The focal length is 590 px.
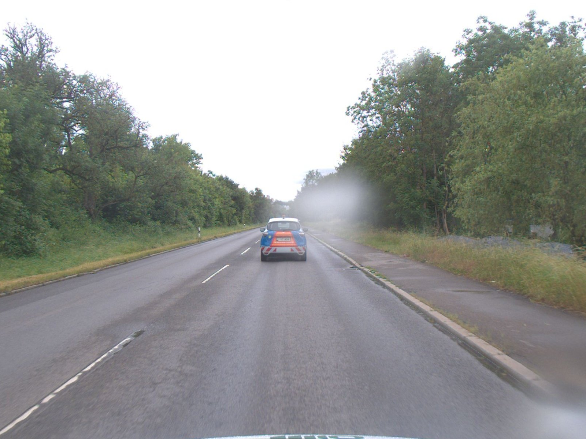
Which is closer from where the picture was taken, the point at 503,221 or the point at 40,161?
the point at 503,221

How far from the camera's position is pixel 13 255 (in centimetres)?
2243

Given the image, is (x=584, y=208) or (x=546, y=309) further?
(x=584, y=208)

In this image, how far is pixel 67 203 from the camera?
1476 inches

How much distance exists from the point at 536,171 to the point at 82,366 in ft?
47.0

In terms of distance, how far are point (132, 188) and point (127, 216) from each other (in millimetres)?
3317

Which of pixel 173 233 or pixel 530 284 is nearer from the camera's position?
pixel 530 284

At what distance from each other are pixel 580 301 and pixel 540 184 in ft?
27.2

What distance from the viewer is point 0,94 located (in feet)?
79.4

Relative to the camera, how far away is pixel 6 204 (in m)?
21.6

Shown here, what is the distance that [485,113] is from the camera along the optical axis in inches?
712

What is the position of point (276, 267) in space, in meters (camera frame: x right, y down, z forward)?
(-0.51, 1.45, 18.50)

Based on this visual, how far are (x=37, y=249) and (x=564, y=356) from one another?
2148 cm

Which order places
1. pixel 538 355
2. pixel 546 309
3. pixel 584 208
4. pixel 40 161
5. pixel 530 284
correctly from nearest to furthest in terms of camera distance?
pixel 538 355 → pixel 546 309 → pixel 530 284 → pixel 584 208 → pixel 40 161

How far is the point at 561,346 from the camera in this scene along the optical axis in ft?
22.1

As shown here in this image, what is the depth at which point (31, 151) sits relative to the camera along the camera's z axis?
24.4 metres

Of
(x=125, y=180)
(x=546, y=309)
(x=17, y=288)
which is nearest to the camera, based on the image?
(x=546, y=309)

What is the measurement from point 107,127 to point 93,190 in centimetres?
568

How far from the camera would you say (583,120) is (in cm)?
1657

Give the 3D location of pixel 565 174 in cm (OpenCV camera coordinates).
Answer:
(742, -116, 1620)

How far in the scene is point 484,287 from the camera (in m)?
12.3

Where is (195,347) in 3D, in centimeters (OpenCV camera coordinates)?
(-116, 146, 703)

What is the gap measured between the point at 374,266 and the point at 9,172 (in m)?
16.7
